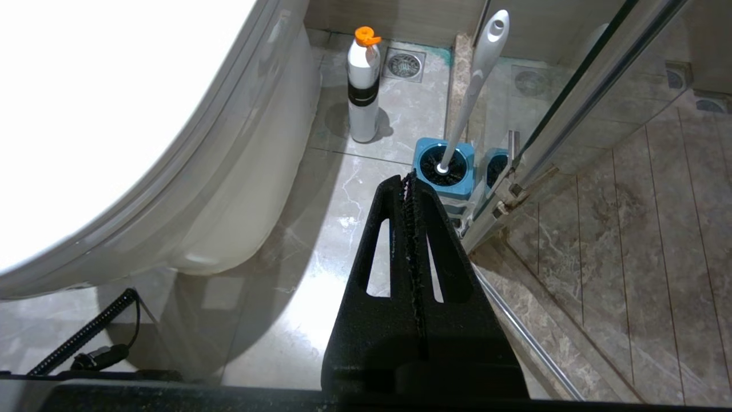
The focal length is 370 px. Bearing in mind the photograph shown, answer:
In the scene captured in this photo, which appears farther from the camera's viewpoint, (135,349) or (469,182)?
(135,349)

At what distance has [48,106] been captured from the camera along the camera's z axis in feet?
1.050

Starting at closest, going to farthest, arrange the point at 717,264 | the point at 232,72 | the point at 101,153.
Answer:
the point at 101,153
the point at 232,72
the point at 717,264

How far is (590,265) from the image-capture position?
0.653m

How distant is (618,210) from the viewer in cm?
70.2

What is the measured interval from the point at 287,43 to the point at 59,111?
0.822 ft

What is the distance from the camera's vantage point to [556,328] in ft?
1.947

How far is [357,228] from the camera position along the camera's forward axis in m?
0.723

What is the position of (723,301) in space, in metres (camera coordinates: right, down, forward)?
(0.618, 0.163, 0.626)

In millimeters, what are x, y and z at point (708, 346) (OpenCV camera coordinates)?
(567, 230, 600)

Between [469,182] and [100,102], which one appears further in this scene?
[469,182]

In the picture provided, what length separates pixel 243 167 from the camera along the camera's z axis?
1.832 ft

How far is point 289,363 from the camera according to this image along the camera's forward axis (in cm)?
63.7

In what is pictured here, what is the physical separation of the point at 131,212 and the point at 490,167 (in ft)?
1.363

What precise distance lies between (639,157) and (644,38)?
669 mm

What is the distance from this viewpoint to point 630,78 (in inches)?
9.12

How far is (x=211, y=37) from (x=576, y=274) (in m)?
0.660

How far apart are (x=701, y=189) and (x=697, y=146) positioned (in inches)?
4.17

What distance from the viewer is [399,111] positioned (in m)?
0.841

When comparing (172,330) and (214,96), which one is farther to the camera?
(172,330)

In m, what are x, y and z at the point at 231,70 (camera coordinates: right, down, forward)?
(-0.128, -0.132, 0.357)

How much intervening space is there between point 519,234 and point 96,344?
793 millimetres

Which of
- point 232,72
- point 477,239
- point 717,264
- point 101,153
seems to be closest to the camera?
point 101,153
